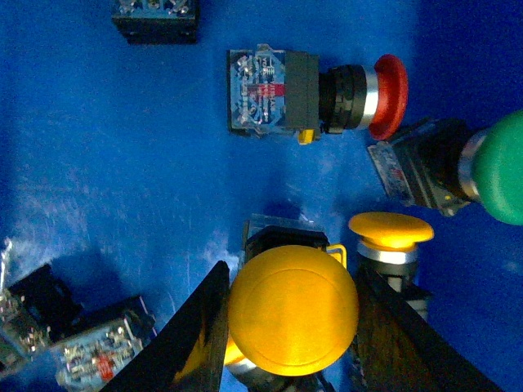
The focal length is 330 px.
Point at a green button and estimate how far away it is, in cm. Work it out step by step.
Position in the image: (500, 167)
Edges: (497, 122), (497, 219)
Apparent size = 219 - 122 = 97 px
Actual size ~ 3.1 cm
Distance from the camera = focal length * actual size / apparent size = 330 * 3.1 / 97 = 10.5 cm
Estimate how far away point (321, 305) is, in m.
0.086
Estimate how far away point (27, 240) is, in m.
0.154
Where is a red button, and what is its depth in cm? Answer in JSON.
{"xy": [315, 91], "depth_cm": 13.6}
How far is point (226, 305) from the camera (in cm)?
8.6
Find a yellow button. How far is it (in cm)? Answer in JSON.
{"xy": [292, 314], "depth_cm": 8.5}
